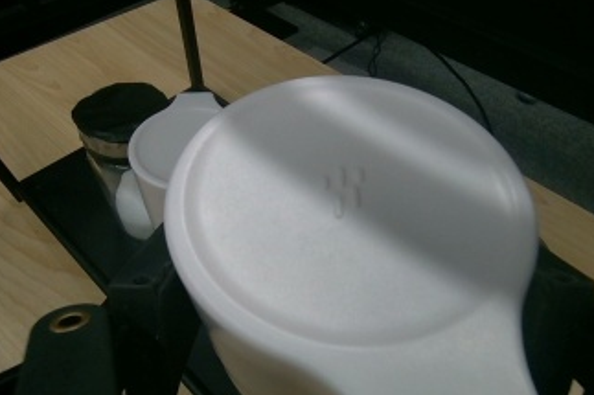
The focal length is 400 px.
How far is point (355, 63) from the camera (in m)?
1.571
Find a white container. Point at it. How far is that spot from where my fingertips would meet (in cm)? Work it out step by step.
Where the fingertips would meet: at (321, 230), depth ≈ 11.2 cm
White container: at (350, 243), depth ≈ 7.1 cm
Forward = object depth - fingertip depth = 7.1 - 11.2 = -4.1 cm
Right of the fingertips ≈ 0.2 cm
Down from the fingertips ≈ 0.0 cm
Straight-line distance = √(forward² + right² + down²) = √((-4.1)² + 0.2² + 0.0²) = 4.1 cm
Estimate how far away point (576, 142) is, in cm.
135.4
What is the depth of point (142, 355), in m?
0.072
